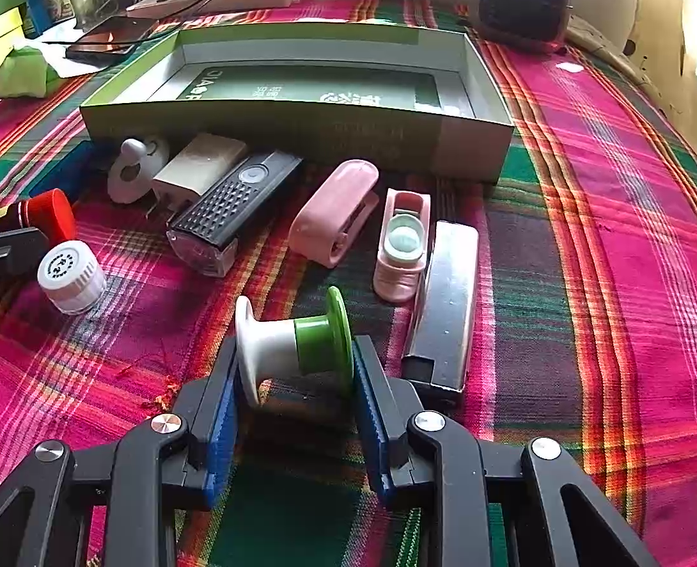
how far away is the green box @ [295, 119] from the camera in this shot roughly 17.5 cm
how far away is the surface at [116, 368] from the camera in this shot roughly 12.2 cm
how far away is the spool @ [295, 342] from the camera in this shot roughly 10.5 cm
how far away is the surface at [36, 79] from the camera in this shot roughly 25.2 cm
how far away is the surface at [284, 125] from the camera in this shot roughly 17.9 cm
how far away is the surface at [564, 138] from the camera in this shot roughly 22.9 cm
